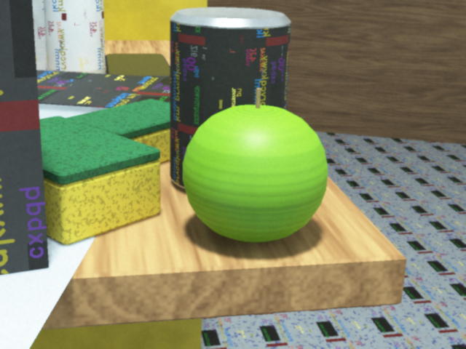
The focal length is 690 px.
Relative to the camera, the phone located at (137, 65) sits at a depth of 32 in.
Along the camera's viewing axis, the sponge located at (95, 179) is 14 in out.
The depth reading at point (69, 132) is 16 in.
